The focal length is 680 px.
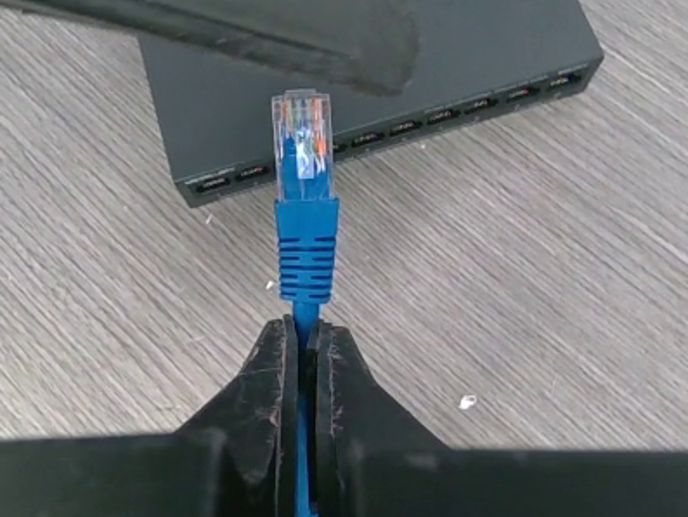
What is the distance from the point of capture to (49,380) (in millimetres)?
237

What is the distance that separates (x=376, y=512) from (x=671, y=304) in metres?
0.235

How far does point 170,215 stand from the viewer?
0.834ft

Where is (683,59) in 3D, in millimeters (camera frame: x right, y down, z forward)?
(132, -77, 267)

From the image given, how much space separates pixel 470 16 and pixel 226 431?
20.5cm

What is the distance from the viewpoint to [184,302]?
244 mm

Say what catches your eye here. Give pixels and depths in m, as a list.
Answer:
- plug [304, 153]: 0.137 m

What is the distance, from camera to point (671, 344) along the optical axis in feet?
0.770

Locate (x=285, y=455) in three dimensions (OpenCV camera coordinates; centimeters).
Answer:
(-0.7, 2.4, 8.1)

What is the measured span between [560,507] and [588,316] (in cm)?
21.9

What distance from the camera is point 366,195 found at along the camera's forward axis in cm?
25.4

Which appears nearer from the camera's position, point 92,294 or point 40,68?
point 92,294

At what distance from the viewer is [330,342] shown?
0.417ft

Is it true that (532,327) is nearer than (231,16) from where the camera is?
No

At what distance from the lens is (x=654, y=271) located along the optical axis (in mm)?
242

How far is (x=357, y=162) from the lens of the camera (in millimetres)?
258

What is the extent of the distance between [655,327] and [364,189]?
11.3 centimetres

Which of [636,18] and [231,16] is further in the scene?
[636,18]
